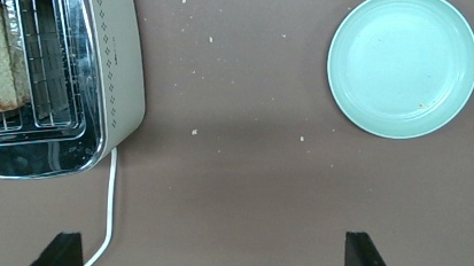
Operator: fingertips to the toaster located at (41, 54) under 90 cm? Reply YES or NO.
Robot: YES
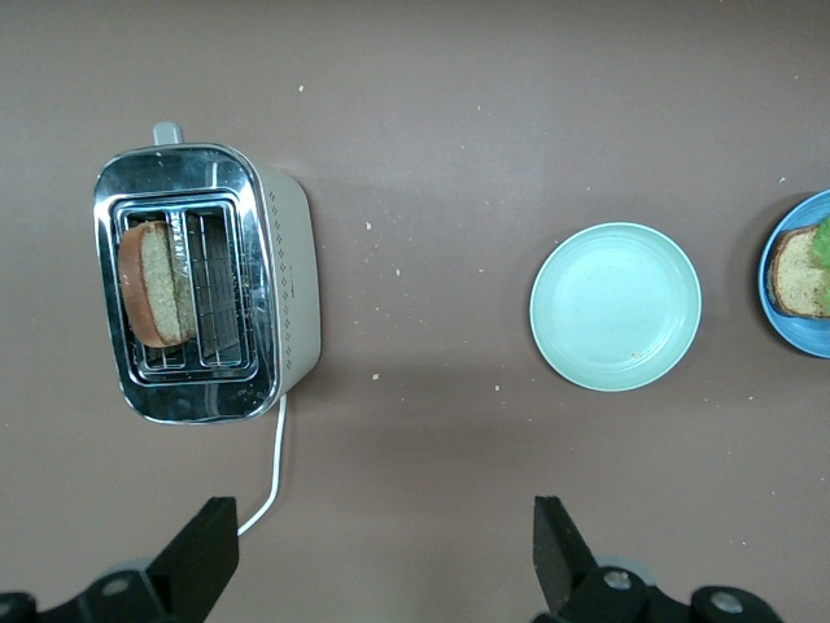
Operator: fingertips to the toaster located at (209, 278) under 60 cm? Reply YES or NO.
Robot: YES
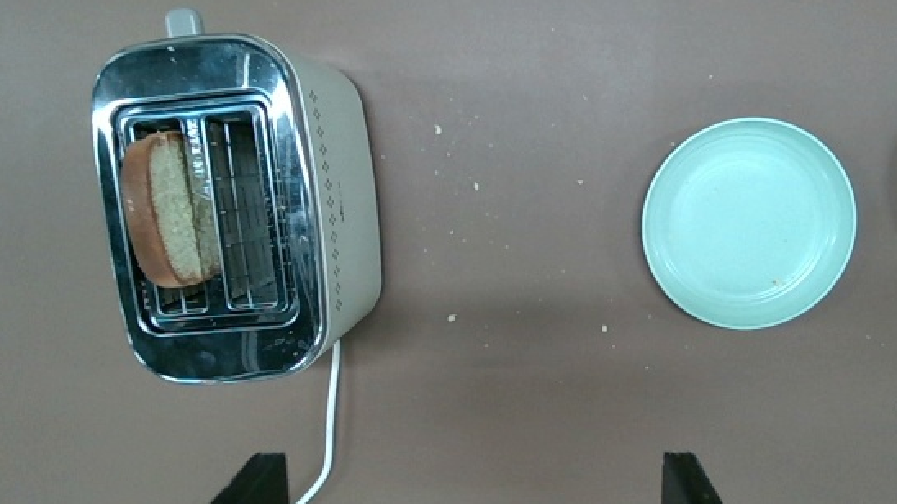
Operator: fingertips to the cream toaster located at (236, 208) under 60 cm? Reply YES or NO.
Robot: YES
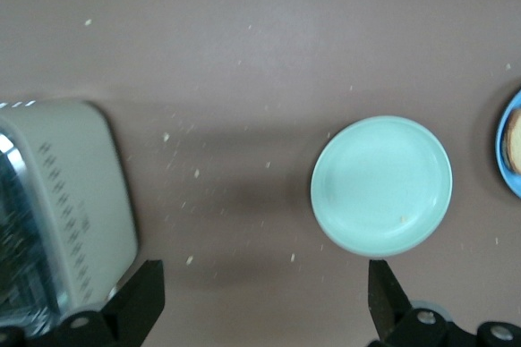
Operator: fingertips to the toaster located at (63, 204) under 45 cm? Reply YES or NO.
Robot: YES
